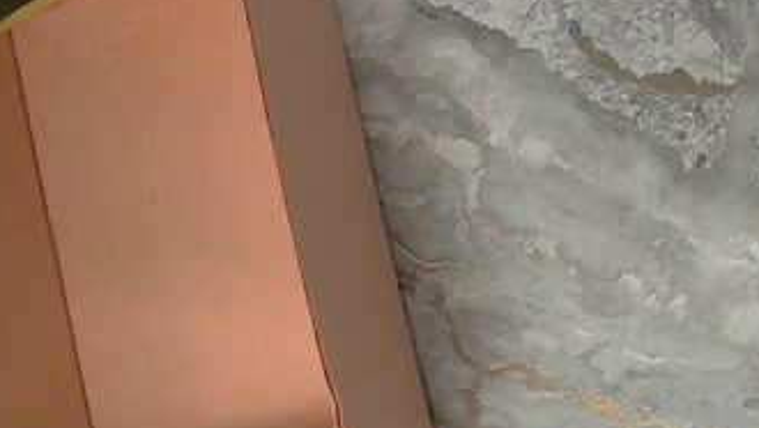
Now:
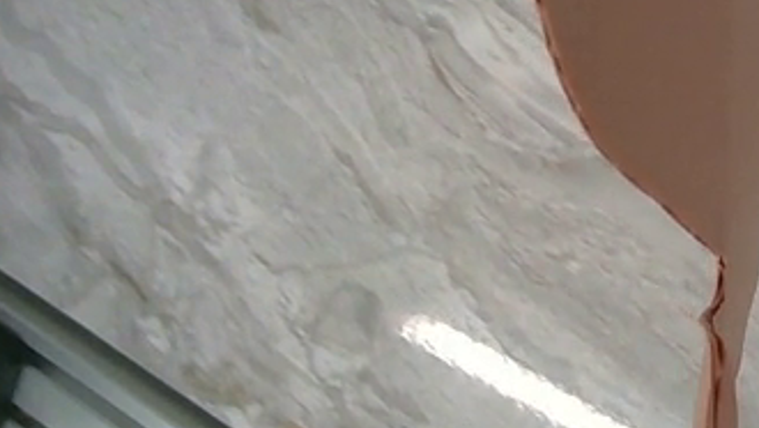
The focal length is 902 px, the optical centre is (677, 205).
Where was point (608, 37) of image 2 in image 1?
moved
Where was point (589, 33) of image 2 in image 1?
moved
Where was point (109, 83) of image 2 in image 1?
out of view
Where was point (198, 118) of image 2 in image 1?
out of view
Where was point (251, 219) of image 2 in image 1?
out of view
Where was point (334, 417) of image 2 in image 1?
out of view
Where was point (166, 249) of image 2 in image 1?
out of view
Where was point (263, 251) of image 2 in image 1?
out of view
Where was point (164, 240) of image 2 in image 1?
out of view
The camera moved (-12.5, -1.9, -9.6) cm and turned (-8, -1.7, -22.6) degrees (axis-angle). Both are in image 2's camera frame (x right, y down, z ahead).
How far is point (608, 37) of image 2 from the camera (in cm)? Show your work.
In image 1: it moved, so can't triangulate
Depth ≈ 6.5 cm
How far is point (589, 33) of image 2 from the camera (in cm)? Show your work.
In image 1: it moved, so can't triangulate
Depth ≈ 6.4 cm
